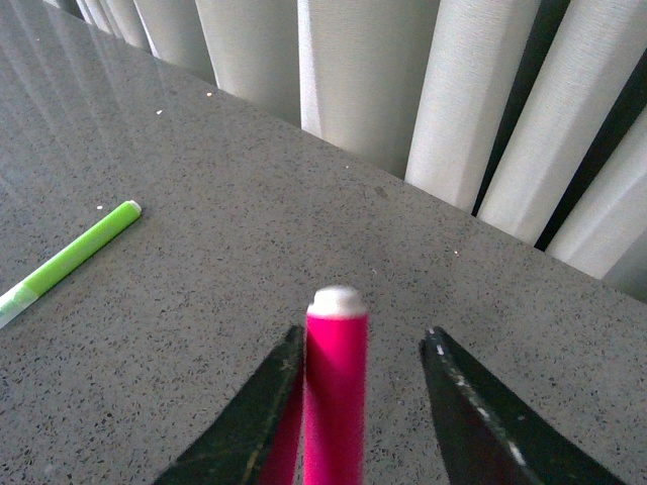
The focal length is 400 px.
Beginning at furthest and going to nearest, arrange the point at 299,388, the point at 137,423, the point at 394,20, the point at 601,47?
the point at 394,20 > the point at 137,423 > the point at 601,47 > the point at 299,388

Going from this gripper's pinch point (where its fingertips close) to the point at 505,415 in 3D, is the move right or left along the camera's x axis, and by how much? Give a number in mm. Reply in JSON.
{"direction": "right", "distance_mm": 23}

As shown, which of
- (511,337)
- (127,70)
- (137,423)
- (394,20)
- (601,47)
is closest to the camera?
(601,47)

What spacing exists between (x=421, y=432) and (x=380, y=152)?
24.4cm

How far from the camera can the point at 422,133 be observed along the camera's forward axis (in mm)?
302

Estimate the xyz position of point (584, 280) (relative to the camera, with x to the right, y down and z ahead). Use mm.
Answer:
(183, 23, 280)

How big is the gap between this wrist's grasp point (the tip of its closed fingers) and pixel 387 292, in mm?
180

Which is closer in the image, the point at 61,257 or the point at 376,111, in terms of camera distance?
the point at 61,257

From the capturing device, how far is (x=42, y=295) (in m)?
0.273

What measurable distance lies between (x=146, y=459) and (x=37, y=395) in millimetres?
81

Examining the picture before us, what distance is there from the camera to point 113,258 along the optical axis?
0.965 feet

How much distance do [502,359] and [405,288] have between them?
0.074 m

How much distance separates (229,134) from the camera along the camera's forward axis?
1.273ft

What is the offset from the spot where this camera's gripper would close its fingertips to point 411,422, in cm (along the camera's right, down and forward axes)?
(4.0, 7.4, 11.9)

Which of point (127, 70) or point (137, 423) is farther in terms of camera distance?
point (127, 70)

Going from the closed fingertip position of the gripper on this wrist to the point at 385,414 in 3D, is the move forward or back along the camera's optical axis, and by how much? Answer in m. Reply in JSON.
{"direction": "forward", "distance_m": 0.122}

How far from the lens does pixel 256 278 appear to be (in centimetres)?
28.0

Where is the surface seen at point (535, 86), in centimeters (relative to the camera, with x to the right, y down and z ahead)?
(12.4, -9.5, 23.4)

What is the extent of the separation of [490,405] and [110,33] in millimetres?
653

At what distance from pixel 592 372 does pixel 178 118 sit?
1.346 ft

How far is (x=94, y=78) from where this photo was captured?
0.472m

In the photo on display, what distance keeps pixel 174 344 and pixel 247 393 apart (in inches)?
7.69

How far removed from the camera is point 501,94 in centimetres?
24.4

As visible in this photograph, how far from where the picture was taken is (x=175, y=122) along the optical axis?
1.330 ft

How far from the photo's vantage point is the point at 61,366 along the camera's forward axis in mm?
242

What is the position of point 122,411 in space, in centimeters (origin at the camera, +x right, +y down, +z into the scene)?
(-11.3, 9.2, 22.3)

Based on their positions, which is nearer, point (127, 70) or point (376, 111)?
point (376, 111)
